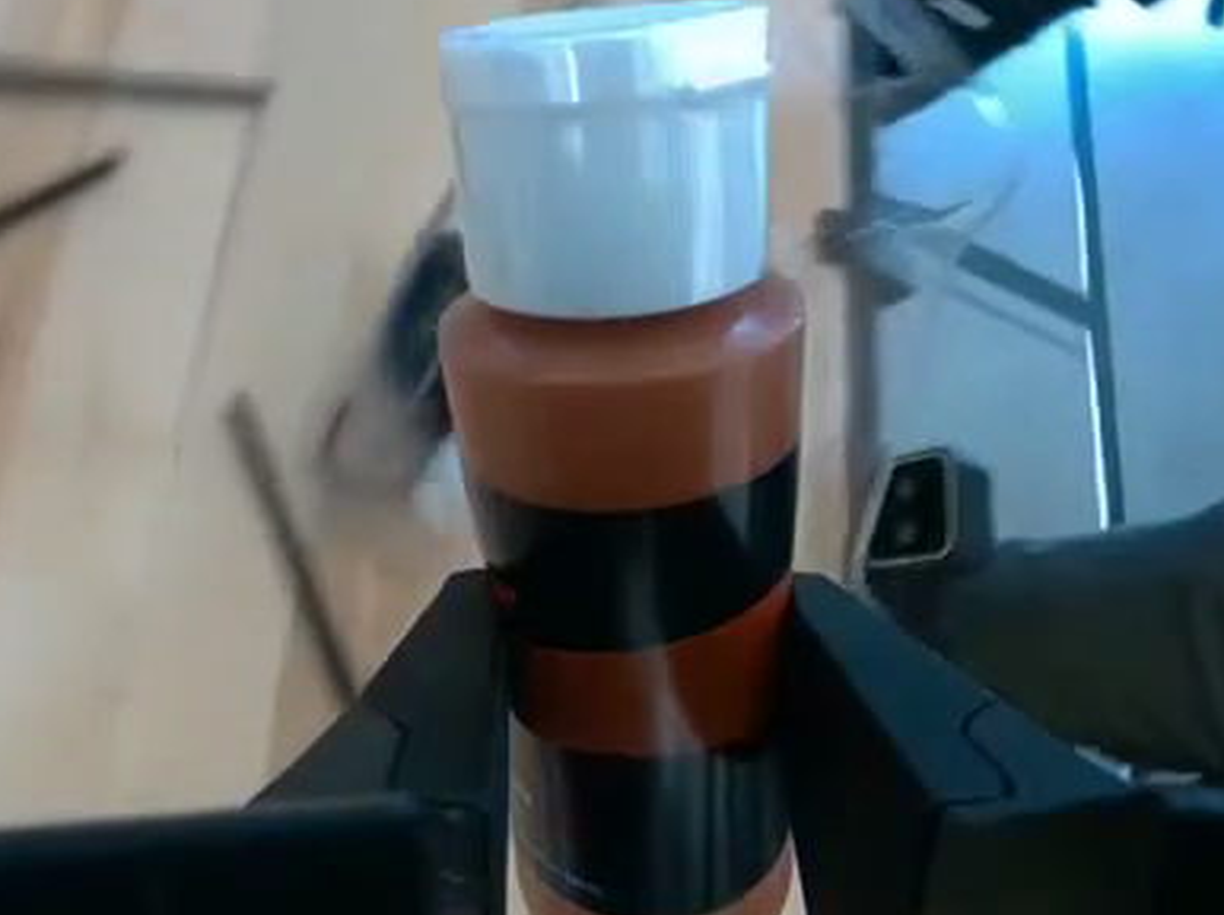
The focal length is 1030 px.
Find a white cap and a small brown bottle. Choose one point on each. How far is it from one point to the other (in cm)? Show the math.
White cap: at (608, 96), depth ~ 7.7 cm
Small brown bottle: at (621, 335), depth ~ 8.3 cm
Offset across the image ~ 1.7 cm
Depth offset = 8.3 - 7.7 = 0.6 cm
Straight-line distance = sqrt(offset across the image**2 + depth offset**2) = sqrt(1.7**2 + 0.6**2) = 1.8 cm
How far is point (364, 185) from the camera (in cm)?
36.2
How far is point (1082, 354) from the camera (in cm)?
203.7
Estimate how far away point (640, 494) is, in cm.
8.5
